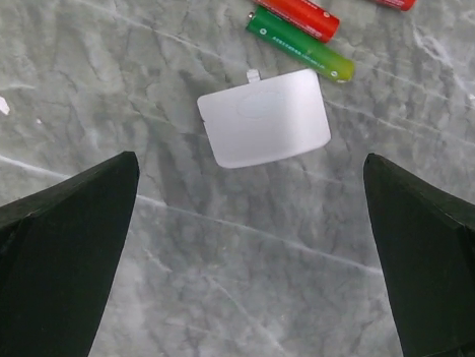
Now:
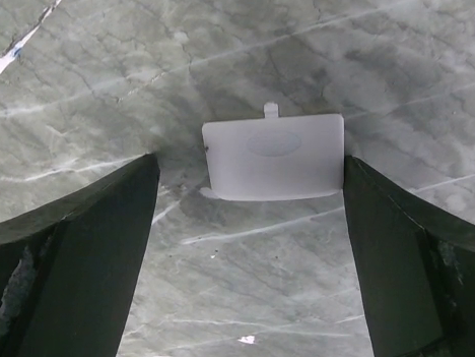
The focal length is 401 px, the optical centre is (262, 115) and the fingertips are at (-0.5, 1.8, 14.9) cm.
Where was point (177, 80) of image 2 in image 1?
out of view
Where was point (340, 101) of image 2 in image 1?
[155, 101]
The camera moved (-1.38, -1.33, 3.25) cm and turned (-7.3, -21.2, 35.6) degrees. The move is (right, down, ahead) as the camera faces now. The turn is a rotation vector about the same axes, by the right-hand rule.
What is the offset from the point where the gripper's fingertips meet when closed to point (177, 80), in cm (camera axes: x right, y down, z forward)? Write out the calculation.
Match in image 1: out of view, so can't triangulate
Depth: about 13.3 cm
Right of the camera = (x - centre x) * depth / focal length = (177 - 262) * 13.3 / 401 = -2.8 cm
Down from the camera = (y - centre y) * depth / focal length = (80 - 115) * 13.3 / 401 = -1.2 cm
From the fingertips = (right, down, depth) - fingertips = (-2.8, -1.2, 13.3) - (-0.5, 1.8, 14.9) = (-2.3, -3.0, -1.6) cm
Would the fingertips close on that exact spot? no
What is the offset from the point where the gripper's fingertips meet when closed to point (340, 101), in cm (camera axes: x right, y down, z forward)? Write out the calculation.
Match in image 1: (155, 101)
Lens distortion: small
Without the rotation = (155, 101) rotated by (7.3, 21.2, -35.6) degrees = (293, 72)
Parallax in x = 293 - 340 = -47 px
Pixels from centre = 293 - 262 = 31 px
Depth = (focal length * move right - pixels from centre * move ahead) / parallax = (401 * (-1.38) - 31 * 3.25) / (-47) = (-553.38 - 100.75) / (-47) = -654.13 / (-47) = 13.9 cm
Right of the camera = (x - centre x) * depth / focal length = (340 - 262) * 13.9 / 401 = 2.7 cm
Down from the camera = (y - centre y) * depth / focal length = (101 - 115) * 13.9 / 401 = -0.5 cm
From the fingertips = (right, down, depth) - fingertips = (2.7, -0.5, 13.9) - (-0.5, 1.8, 14.9) = (3.2, -2.3, -1.0) cm
Would the fingertips close on that exact spot? no
